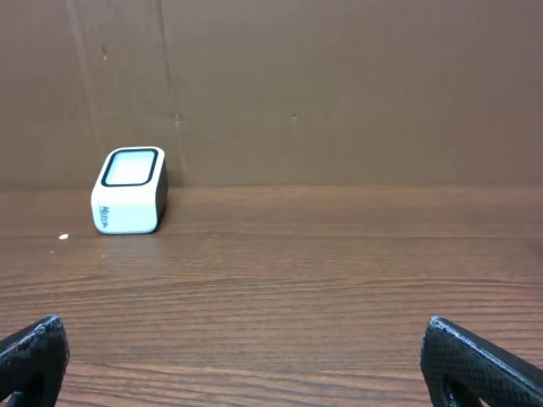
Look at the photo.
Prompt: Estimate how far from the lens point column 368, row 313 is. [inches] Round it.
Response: 14 inches.

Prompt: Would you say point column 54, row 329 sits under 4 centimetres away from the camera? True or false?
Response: False.

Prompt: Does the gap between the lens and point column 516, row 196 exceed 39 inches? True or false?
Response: False.

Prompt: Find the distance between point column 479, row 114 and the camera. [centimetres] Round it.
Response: 59 centimetres.

